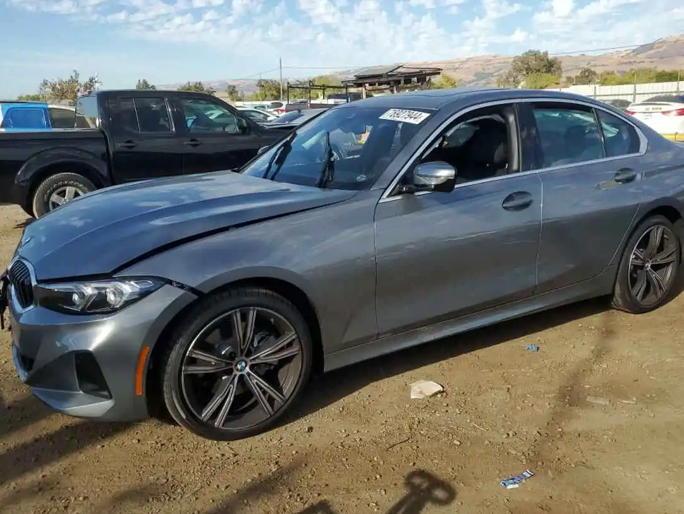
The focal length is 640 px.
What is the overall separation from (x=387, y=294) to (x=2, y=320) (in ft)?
7.19

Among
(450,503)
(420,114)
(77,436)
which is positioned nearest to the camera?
(450,503)

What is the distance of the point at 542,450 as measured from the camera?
3.13 metres

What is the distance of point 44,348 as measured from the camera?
2.95 meters

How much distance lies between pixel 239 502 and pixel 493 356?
213 cm

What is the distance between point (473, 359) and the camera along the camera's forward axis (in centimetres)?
419

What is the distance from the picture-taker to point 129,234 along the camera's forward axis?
3.13m

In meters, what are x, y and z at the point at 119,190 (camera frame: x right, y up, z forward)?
(-1.43, 0.43, 4.10)

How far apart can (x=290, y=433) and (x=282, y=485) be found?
0.46 metres

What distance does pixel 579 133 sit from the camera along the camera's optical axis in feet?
14.9

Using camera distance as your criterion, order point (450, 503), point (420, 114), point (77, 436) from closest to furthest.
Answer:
1. point (450, 503)
2. point (77, 436)
3. point (420, 114)

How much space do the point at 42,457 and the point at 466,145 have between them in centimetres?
295

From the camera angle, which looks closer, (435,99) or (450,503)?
(450,503)

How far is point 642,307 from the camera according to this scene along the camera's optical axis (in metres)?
4.90

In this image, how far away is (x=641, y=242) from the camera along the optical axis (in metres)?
4.80

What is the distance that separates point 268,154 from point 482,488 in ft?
9.33

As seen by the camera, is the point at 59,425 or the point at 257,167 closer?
the point at 59,425

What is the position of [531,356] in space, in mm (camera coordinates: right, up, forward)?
(1275, -666, 4259)

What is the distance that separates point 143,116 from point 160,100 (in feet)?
1.07

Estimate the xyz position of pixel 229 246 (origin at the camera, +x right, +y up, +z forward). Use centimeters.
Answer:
(-55, 5, 310)

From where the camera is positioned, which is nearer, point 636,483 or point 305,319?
point 636,483

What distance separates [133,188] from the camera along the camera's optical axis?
407 centimetres

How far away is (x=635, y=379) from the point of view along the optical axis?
389 cm
